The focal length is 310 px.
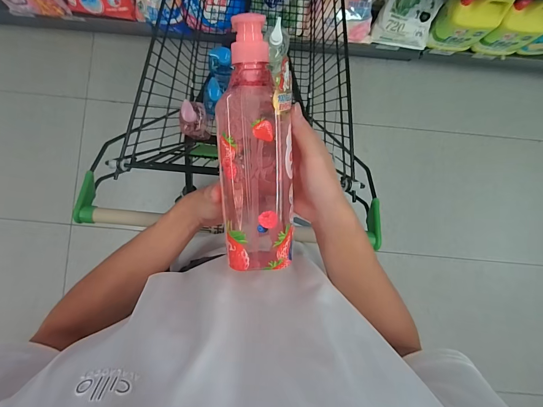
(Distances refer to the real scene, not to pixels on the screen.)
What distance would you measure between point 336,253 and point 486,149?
57.93 inches

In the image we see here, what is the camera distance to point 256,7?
43.90 inches

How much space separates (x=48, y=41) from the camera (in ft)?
4.568

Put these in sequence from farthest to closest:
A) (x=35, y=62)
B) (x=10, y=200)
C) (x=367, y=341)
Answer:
1. (x=10, y=200)
2. (x=35, y=62)
3. (x=367, y=341)

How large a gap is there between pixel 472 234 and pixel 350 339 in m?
1.640

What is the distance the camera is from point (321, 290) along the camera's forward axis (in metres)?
0.332

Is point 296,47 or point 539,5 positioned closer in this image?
point 296,47

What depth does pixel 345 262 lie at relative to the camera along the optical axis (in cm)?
36.7

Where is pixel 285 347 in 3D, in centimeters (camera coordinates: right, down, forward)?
(1.1, 11.4, 25.1)

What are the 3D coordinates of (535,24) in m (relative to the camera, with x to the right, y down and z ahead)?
(1.051, -0.716, 1.235)

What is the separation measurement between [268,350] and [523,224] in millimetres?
1825

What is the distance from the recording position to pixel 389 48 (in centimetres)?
136.1

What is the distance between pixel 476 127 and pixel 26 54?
2.385m

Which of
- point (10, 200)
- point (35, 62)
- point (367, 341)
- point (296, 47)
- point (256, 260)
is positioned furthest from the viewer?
point (10, 200)

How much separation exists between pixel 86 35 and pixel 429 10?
5.054 feet

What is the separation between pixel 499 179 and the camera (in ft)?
4.951

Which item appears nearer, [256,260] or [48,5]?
[256,260]

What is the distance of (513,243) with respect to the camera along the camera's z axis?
5.288 ft

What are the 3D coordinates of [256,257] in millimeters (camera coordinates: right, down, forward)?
(-18, 64, 367)

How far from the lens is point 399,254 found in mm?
1552

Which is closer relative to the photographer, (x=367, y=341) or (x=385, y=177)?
(x=367, y=341)

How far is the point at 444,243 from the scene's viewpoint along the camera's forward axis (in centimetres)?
158.3

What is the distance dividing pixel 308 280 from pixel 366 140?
1262 mm
